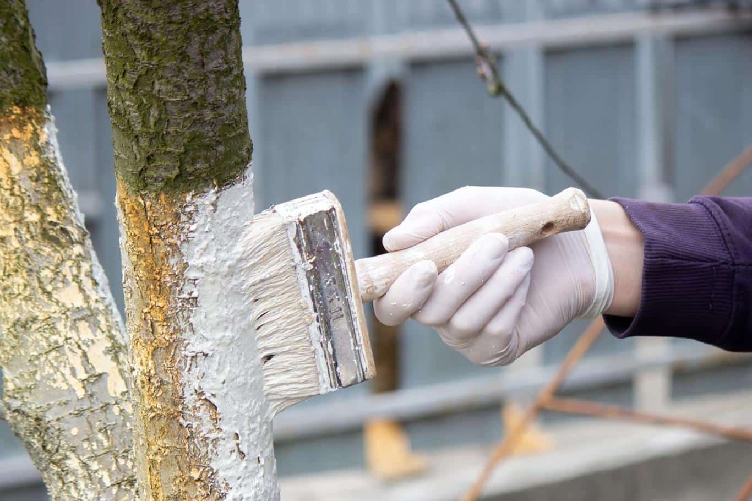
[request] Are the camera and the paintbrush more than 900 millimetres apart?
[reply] no
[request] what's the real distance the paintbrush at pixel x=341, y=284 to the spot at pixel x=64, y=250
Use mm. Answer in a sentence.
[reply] From the paintbrush at pixel x=341, y=284 to the spot at pixel x=64, y=250 it is 167 millimetres.
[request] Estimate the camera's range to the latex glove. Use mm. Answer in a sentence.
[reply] The latex glove appears at a camera distance of 745 millimetres.
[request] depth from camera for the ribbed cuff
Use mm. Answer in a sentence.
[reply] From where the picture was taken, the ribbed cuff is about 787 millimetres away.
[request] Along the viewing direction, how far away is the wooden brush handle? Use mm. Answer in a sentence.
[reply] The camera's distance to the wooden brush handle comes out to 749 millimetres.
